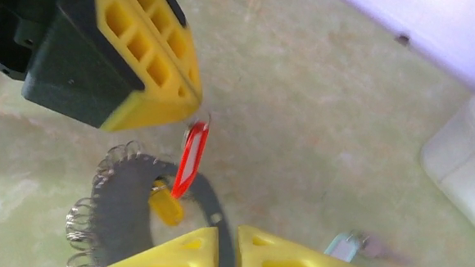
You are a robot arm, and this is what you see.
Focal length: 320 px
### A robot reported the yellow tag at (165, 205) as the more distant object compared with the small red key tag at (197, 133). Was that report accurate?
Yes

### If this photo were placed immediately to the right of another photo, would the yellow tag at (165, 205) be closer to the join than to this photo's outer edge?
Yes

